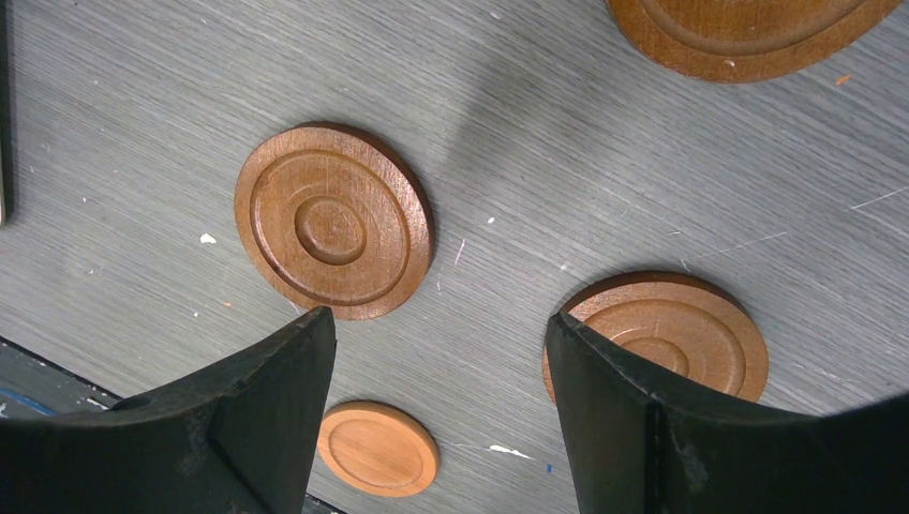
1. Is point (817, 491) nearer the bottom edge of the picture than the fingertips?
yes
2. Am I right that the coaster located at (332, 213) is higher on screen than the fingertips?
yes
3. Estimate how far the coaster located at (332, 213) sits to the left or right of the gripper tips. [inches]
left: 2.3 in
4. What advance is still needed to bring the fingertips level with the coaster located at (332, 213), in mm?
94 mm
